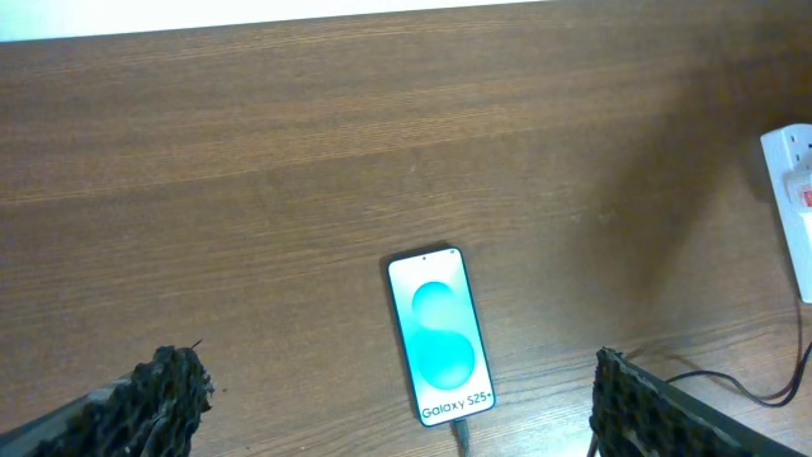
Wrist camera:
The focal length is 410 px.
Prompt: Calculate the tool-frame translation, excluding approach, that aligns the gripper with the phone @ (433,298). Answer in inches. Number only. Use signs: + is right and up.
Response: [1.0, -6.3]

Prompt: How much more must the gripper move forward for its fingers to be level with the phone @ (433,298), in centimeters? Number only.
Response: 25.2

